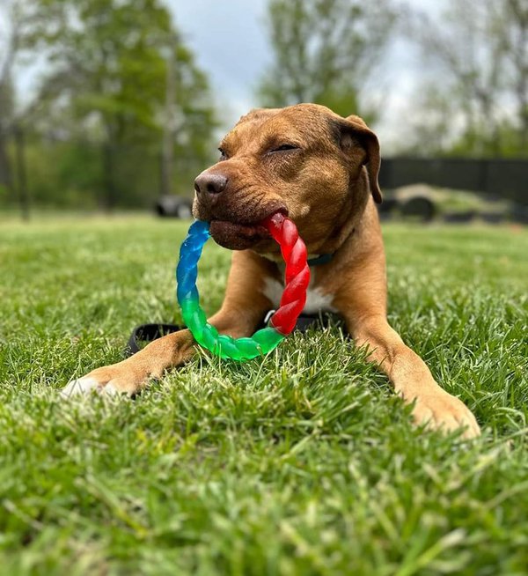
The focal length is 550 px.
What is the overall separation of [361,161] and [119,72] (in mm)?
34372

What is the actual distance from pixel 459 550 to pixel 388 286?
11.2 feet

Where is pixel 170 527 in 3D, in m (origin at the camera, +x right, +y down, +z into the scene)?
(-0.23, 0.60, 1.38)

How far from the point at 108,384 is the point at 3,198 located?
24731mm

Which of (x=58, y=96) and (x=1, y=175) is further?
(x=58, y=96)

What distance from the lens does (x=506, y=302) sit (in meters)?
3.82

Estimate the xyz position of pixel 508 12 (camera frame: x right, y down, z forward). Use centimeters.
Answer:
(1142, -1286, 2581)

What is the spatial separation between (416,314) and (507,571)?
7.76 ft

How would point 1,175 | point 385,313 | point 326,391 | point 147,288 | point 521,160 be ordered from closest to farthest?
point 326,391
point 385,313
point 147,288
point 521,160
point 1,175

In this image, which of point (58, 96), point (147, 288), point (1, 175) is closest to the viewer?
point (147, 288)

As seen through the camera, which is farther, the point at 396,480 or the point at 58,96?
the point at 58,96

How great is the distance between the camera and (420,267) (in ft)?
20.4

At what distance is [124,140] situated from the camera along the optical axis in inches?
1415

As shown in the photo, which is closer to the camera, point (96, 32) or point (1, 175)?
point (1, 175)

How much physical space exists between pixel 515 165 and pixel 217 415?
23.0m

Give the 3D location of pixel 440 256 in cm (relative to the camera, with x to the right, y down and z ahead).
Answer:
(247, -44, 773)

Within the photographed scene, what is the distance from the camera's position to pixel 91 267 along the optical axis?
5.82 metres

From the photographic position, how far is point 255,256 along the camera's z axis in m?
3.54

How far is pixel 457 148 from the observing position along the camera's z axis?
121 feet

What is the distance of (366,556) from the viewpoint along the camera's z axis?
1.29 meters

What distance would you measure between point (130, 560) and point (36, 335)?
209cm

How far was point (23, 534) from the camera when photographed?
141cm

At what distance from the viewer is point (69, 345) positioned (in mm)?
2889
